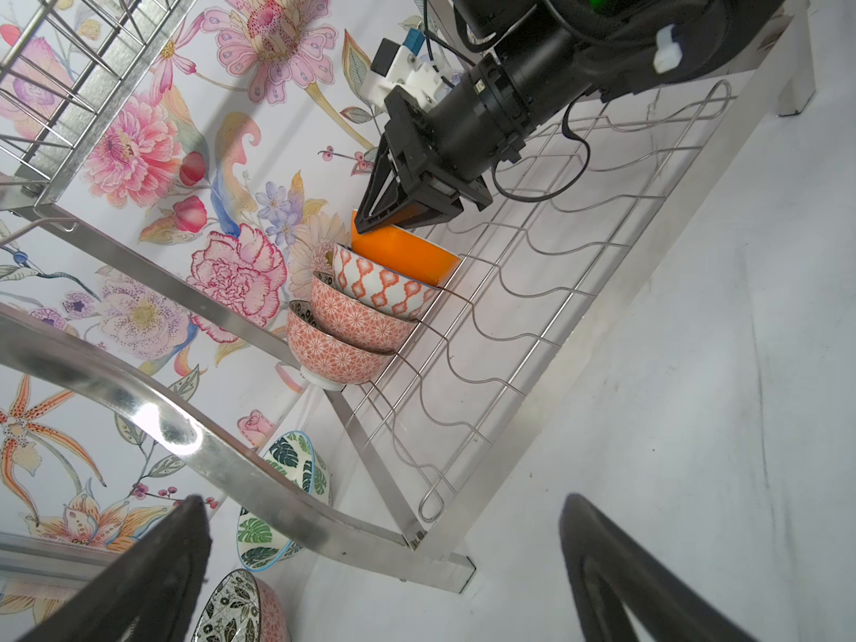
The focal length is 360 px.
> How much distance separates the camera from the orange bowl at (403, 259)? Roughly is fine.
The orange bowl sits about 307 millimetres away.
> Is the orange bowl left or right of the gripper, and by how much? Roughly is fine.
Roughly 16 millimetres right for the orange bowl.
